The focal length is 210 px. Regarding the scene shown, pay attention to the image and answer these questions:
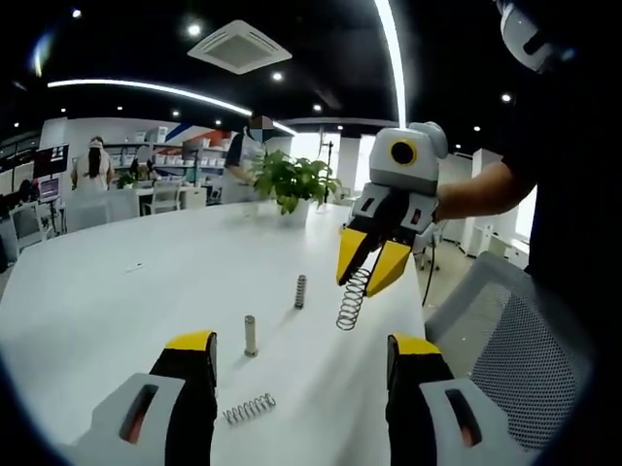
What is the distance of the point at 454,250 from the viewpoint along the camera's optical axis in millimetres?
3968

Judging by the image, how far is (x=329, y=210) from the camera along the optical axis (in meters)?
1.583

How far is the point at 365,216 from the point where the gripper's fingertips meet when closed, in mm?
115

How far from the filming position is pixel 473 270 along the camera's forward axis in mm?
252

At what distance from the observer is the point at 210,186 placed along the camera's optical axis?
431.3cm

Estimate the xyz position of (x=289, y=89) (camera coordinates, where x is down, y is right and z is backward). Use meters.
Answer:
(-3.128, -0.365, -3.394)

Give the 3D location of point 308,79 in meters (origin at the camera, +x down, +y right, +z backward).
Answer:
(-2.995, 0.032, -2.928)

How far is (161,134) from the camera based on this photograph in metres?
3.626

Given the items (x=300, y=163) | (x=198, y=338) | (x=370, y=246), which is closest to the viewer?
(x=198, y=338)

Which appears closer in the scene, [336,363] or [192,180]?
[336,363]

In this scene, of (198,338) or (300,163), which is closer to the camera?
(198,338)

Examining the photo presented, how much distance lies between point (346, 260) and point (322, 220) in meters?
0.965

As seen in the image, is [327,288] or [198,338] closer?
[198,338]

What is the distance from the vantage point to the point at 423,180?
0.575 ft

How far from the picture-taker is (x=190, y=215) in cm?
94.4

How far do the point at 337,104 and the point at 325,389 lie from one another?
4.910m

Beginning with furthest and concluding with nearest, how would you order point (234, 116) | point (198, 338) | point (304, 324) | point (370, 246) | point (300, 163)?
point (234, 116) → point (300, 163) → point (304, 324) → point (370, 246) → point (198, 338)

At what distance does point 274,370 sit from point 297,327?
8.8 cm

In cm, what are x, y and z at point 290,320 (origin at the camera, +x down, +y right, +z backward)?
(12.0, -2.5, -29.4)

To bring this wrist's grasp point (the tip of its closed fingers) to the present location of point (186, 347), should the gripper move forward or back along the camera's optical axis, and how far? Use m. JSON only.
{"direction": "back", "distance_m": 0.036}

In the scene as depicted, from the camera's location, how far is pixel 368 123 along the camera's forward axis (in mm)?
4304

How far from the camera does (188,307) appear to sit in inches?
10.94

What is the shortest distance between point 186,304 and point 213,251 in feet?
0.825

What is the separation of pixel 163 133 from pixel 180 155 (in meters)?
0.798

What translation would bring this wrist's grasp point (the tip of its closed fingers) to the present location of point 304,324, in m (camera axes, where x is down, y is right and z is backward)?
(0.066, -0.007, -0.173)

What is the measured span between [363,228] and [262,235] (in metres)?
0.583

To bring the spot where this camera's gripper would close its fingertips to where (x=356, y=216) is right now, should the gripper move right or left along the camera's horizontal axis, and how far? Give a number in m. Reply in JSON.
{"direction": "right", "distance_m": 0.041}
